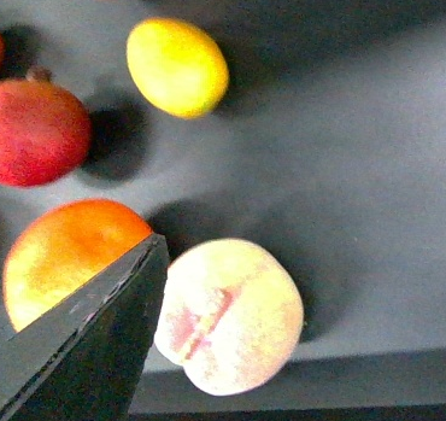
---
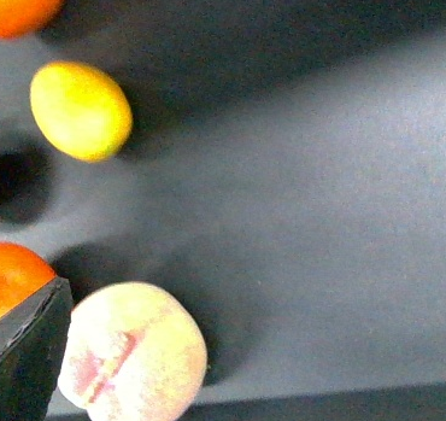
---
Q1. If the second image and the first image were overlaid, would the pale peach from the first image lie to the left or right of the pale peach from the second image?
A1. right

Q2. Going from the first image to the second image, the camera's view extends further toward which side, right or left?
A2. right

